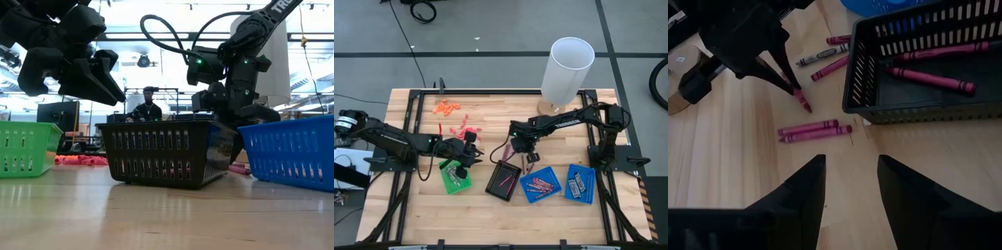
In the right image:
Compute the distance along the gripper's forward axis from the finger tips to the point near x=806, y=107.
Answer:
0.169 metres
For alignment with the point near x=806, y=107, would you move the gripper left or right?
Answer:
left
